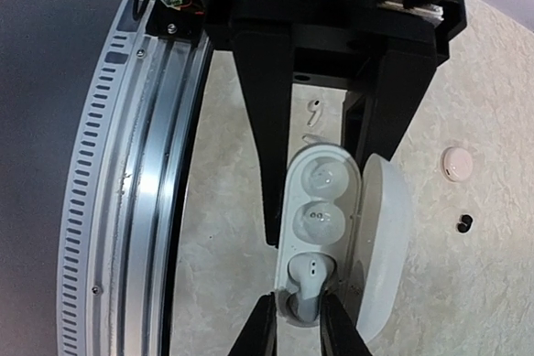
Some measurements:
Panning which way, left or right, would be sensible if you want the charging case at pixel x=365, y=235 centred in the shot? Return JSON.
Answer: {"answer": "right"}
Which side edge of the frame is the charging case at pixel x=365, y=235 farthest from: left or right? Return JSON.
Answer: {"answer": "left"}
